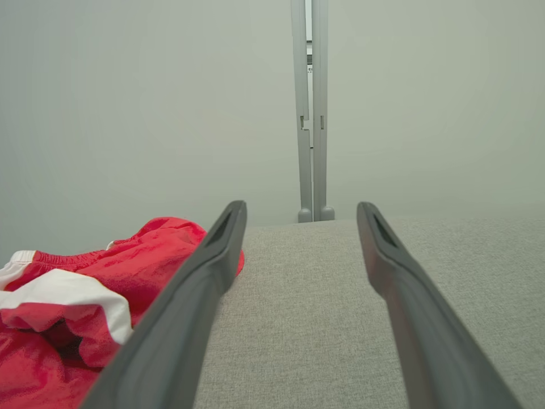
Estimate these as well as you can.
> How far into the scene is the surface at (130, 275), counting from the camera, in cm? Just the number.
23.6
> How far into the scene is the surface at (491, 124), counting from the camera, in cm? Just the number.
72.2
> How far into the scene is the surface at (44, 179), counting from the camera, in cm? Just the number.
74.7
